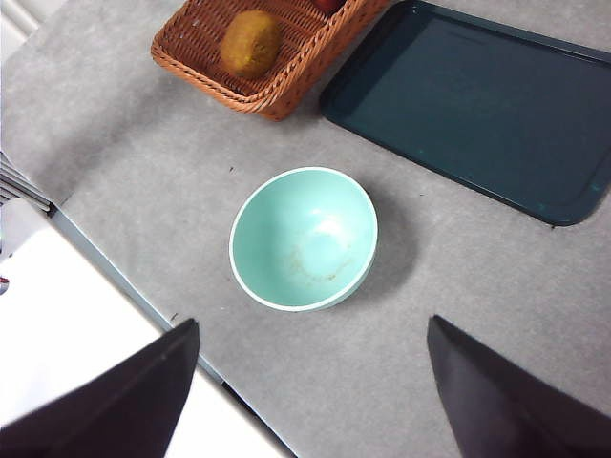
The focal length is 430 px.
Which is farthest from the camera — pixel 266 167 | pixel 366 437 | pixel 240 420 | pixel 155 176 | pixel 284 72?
pixel 155 176

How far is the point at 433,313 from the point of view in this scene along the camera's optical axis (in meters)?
0.333

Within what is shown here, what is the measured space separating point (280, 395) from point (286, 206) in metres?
0.158

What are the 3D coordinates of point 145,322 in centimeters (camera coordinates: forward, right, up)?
(40.6, -15.7, -9.0)

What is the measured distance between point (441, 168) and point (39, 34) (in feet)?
2.200

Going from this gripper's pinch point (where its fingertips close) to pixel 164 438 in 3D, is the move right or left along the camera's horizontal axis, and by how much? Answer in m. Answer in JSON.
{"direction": "left", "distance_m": 0.036}

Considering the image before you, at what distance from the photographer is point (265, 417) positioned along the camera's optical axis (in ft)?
1.113

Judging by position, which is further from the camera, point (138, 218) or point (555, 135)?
point (138, 218)

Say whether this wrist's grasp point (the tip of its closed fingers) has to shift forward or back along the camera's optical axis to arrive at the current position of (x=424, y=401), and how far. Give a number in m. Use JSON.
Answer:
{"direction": "forward", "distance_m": 0.187}

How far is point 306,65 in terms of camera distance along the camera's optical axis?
0.401m

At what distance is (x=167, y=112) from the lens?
20.28 inches

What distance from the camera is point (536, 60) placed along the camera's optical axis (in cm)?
38.9

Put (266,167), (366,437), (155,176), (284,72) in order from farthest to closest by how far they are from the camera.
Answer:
(155,176), (266,167), (284,72), (366,437)

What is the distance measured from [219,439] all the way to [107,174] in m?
0.326

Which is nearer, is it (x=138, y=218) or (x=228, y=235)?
(x=228, y=235)

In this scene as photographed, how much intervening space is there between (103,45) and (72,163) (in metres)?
0.197

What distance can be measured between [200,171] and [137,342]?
183 mm

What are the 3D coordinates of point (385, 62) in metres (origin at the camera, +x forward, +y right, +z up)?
(0.442, 0.074, 0.170)

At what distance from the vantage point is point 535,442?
0.073m

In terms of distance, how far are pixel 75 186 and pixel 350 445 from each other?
1.374 ft

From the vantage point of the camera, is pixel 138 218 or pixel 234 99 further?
pixel 138 218

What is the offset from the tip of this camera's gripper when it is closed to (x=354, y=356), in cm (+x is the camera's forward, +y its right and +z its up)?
(21.5, 3.2, -7.1)

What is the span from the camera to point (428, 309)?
1.099ft

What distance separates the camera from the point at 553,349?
299mm

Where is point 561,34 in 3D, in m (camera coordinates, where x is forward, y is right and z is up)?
(0.395, 0.228, 0.177)

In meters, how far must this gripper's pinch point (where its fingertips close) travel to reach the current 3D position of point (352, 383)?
0.227

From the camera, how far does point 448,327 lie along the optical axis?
111 mm
